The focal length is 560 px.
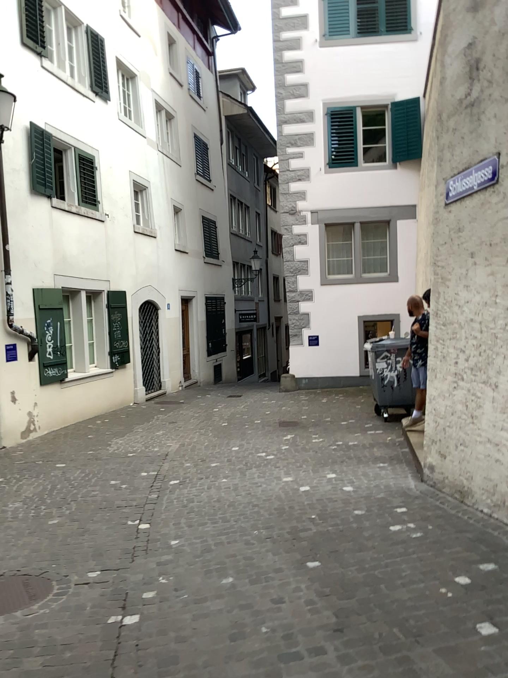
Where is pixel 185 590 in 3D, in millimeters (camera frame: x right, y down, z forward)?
(-412, 1576, 3420)

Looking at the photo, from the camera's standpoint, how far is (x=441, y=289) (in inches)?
191

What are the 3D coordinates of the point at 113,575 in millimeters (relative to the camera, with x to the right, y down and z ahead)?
(-930, 1623, 3752)

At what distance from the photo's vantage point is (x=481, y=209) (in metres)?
4.39

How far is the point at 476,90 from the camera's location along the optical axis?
450 cm

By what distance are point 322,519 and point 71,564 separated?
6.49 feet

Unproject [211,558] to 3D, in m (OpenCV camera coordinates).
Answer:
(-0.29, 1.59, 3.93)

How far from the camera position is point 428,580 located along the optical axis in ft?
10.8

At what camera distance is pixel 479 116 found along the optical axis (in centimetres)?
447

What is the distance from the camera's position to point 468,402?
4520 mm

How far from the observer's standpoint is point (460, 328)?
4660 millimetres

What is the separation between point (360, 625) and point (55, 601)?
1.80 meters

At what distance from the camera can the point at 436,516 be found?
4.48 meters

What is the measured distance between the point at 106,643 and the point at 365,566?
1631 millimetres

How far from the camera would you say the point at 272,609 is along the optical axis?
3.07m
